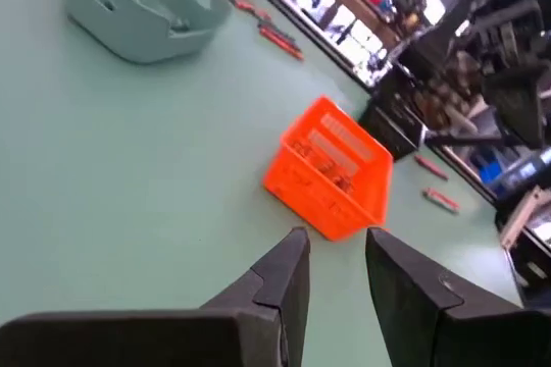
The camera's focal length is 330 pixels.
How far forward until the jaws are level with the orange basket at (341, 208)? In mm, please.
191
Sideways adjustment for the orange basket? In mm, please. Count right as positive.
+22
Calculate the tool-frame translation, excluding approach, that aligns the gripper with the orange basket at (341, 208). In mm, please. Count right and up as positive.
(+22, -71)
